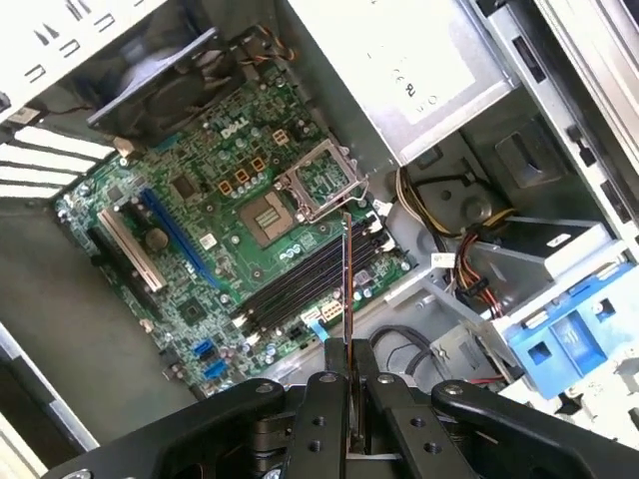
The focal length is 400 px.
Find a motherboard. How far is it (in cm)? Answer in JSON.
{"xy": [212, 229], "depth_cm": 36.7}
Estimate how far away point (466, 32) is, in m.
0.21
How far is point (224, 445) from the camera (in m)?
0.10
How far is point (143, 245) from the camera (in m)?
0.36
